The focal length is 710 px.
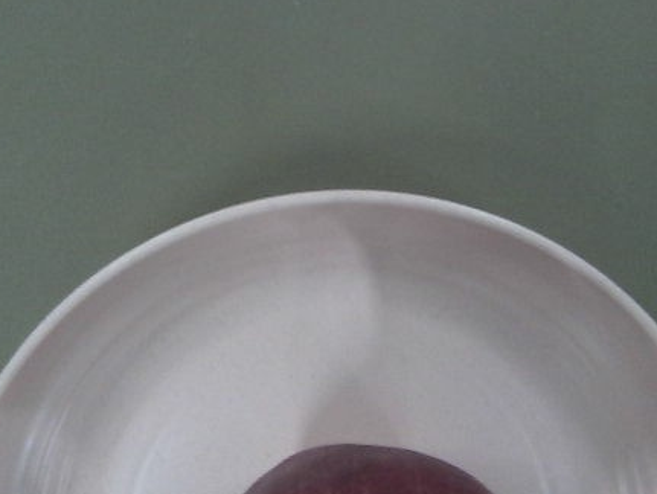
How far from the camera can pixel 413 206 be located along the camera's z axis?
17.0cm

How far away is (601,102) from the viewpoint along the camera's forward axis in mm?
195

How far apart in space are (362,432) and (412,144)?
0.080 metres

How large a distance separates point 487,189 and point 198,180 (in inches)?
3.14

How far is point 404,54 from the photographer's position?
0.630 ft

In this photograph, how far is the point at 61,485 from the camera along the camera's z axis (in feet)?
0.623

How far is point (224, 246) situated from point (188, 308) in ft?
0.073

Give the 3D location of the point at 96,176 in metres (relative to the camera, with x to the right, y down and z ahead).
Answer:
(-0.064, -0.020, 0.194)

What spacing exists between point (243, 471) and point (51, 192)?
93 mm

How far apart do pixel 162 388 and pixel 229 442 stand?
24 millimetres

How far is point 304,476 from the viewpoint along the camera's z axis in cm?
16.3

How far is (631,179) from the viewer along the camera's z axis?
197 mm

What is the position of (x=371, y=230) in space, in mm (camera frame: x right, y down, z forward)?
(11, -4, 177)

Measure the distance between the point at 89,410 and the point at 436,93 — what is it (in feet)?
0.416

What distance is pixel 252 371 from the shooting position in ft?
0.632

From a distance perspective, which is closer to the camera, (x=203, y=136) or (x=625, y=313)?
(x=625, y=313)

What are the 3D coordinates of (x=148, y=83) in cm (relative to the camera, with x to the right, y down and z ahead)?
(-4.9, -4.5, 19.1)

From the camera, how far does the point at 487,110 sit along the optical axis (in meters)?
0.194

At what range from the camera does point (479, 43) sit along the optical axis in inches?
7.57
